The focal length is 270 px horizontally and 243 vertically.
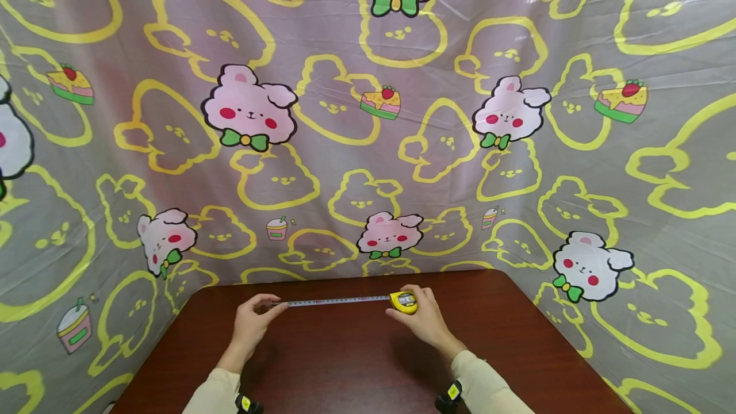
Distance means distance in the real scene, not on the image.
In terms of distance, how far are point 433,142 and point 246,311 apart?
0.58 metres

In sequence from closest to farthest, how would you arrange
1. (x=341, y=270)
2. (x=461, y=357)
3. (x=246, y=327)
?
(x=461, y=357) < (x=246, y=327) < (x=341, y=270)

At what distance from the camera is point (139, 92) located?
552 millimetres

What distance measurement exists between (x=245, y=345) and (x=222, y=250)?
0.36m

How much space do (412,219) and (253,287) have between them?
21.94 inches

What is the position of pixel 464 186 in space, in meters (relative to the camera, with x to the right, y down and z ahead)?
(0.257, -0.060, 0.720)

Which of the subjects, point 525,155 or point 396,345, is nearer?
point 396,345

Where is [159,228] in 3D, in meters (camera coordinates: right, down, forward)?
(-0.538, 0.060, 0.699)

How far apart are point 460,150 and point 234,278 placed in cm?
78.4

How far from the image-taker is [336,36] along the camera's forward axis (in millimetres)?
540

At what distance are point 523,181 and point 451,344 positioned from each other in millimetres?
538

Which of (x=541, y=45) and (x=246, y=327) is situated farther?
(x=541, y=45)

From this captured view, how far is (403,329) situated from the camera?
69.5 cm

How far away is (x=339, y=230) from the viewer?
0.76 meters

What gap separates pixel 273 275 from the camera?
2.789 feet

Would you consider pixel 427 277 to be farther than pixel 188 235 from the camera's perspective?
Yes

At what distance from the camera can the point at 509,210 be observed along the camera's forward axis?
31.87 inches

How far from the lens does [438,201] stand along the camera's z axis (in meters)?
0.73

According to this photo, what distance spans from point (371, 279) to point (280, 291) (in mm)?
292

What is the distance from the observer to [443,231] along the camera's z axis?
0.79 meters

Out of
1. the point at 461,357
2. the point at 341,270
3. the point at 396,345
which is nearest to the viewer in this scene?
the point at 461,357

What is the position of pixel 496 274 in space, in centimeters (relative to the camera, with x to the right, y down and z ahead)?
(43.8, 25.5, 92.7)

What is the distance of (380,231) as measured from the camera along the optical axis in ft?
2.57
